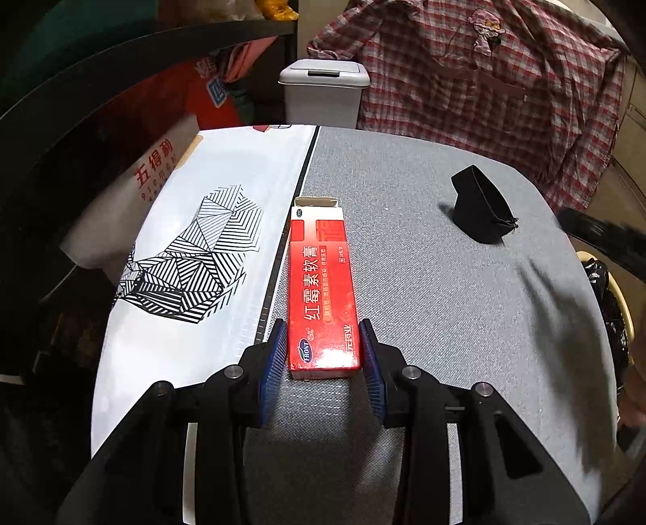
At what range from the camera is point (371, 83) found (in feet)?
1.806

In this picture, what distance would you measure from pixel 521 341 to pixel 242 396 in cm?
18.7

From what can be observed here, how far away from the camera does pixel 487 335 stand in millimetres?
139

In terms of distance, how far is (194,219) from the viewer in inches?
7.02

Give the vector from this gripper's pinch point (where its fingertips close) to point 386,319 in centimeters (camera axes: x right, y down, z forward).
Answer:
(3.9, -0.1, 1.4)

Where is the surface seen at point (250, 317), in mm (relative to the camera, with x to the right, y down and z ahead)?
(-42, 32, 138)

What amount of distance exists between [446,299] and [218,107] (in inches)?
17.58

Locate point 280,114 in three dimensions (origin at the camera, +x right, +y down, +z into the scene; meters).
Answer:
(-0.135, -0.458, 0.664)

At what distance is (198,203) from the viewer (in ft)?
0.615

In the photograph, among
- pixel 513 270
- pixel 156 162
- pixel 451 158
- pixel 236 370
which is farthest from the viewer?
pixel 451 158

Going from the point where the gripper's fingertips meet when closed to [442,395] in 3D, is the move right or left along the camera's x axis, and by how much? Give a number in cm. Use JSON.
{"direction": "right", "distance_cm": 3.7}

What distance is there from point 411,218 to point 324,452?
0.181 meters

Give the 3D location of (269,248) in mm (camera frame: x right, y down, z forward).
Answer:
(-37, -10, 168)

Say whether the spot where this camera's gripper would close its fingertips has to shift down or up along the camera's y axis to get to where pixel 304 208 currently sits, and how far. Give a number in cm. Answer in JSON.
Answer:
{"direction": "up", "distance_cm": 7.0}

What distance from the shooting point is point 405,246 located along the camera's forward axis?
0.179m

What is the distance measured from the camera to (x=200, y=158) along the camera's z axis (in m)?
0.218

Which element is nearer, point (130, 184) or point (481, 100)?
point (130, 184)

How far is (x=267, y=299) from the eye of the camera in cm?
14.7

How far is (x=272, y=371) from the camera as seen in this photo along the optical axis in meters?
0.086

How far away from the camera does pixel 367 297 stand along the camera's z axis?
0.501 feet

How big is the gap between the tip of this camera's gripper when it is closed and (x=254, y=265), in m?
0.062

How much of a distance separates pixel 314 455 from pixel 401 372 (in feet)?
0.232

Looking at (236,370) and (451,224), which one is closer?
(236,370)

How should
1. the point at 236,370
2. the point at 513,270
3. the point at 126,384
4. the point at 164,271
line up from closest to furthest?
the point at 236,370
the point at 126,384
the point at 164,271
the point at 513,270

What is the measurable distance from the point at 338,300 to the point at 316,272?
19mm

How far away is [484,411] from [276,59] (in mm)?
800
